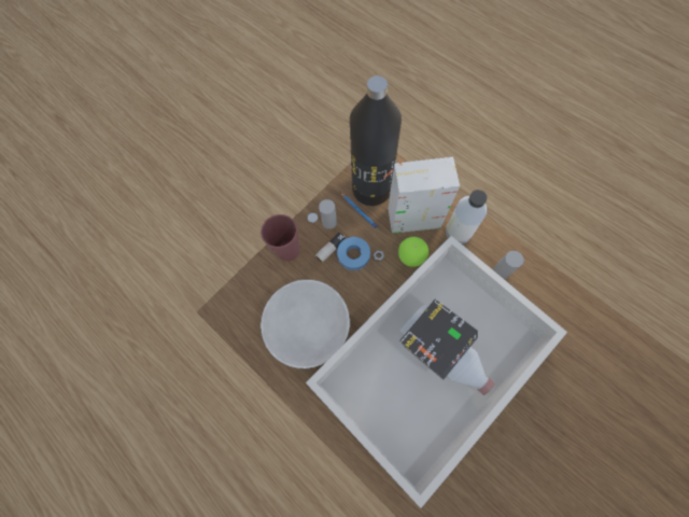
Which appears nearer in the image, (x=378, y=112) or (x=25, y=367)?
(x=378, y=112)

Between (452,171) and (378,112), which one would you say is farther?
(452,171)

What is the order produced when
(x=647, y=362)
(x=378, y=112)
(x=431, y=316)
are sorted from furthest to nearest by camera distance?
(x=647, y=362), (x=431, y=316), (x=378, y=112)

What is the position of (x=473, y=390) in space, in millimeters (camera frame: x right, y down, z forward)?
(237, 243, 737)

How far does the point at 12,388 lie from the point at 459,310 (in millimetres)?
1830

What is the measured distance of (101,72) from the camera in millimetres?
2169

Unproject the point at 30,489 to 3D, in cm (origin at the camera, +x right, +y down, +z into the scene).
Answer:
(-117.3, 86.3, 149.4)

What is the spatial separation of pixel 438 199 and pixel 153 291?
4.741 ft

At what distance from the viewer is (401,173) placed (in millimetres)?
698

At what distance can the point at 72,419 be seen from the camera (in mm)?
1572

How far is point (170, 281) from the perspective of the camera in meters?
1.749

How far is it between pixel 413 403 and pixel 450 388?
74 mm

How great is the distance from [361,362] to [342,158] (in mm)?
1347

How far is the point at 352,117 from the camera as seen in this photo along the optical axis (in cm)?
66.1

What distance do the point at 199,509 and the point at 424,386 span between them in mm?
1187

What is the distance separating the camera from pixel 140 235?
1831mm

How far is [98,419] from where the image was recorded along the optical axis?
5.146 feet

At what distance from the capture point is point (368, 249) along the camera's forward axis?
0.821 metres

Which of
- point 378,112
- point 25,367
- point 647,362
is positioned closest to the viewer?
point 378,112

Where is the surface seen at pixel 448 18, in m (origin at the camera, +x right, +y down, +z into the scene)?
(0.572, -1.318, 2.201)

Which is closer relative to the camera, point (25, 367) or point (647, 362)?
point (647, 362)

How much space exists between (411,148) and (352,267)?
1.287 meters

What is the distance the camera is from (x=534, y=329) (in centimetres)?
75.2
